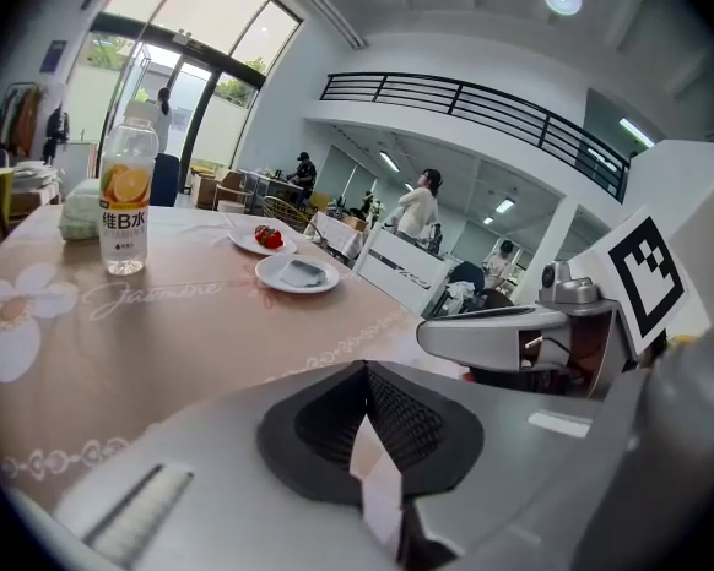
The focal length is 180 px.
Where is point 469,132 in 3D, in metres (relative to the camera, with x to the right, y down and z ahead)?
(1.637, -2.220, 1.925)

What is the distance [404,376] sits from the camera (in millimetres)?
82

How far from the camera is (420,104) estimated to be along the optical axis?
2206 mm

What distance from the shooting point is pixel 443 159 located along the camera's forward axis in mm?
2992

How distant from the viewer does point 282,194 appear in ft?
9.560

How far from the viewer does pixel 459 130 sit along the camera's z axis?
6.496 ft

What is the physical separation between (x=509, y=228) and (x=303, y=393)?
19.110 ft

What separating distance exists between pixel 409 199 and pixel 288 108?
357.3cm

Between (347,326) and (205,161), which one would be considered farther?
(205,161)

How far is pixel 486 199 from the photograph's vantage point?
342.9 cm

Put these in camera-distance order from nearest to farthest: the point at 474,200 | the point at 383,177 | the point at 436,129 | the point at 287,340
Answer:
1. the point at 287,340
2. the point at 436,129
3. the point at 474,200
4. the point at 383,177

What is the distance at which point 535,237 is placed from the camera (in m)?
3.372

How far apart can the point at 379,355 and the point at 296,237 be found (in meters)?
0.417

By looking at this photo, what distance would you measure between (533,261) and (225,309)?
3.119 meters

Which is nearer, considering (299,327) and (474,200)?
(299,327)

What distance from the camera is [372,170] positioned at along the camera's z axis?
16.008 feet

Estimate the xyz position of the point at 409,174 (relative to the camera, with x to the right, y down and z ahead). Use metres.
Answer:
(1.440, -3.084, 4.507)
